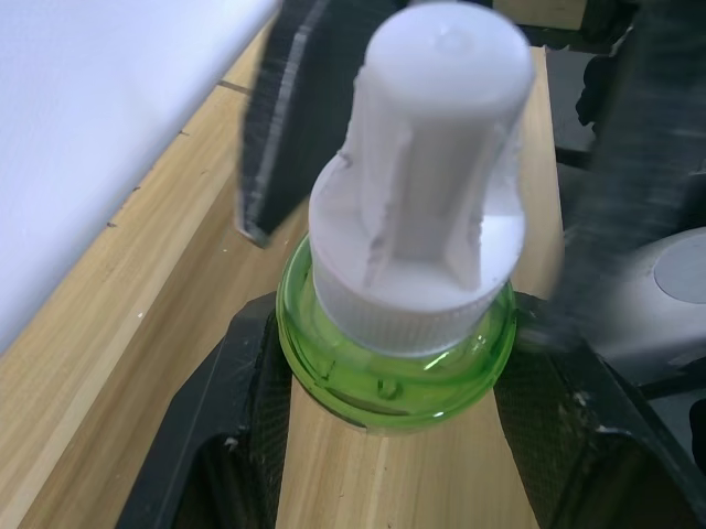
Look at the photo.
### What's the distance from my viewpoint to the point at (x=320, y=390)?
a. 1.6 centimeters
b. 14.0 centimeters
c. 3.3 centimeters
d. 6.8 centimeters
d.

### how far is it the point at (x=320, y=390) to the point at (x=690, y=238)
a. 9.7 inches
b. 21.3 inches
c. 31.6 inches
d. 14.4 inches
d.

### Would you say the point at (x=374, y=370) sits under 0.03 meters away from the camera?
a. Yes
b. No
b.

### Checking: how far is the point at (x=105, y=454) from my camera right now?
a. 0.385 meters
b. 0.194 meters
b.

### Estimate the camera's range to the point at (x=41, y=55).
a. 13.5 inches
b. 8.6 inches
b.

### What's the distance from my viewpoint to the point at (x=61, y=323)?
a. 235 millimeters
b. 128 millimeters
a.

